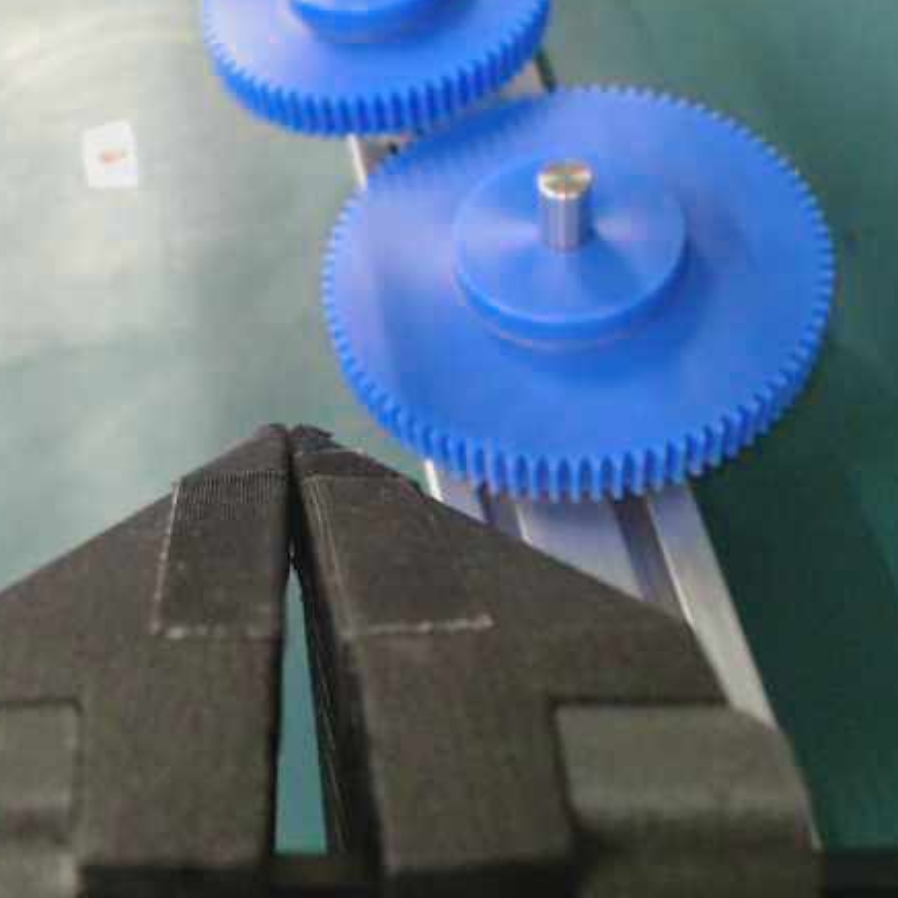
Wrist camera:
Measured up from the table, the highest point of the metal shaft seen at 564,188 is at 3 in.
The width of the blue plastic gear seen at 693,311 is 5 in.
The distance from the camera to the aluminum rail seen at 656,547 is 12 in.
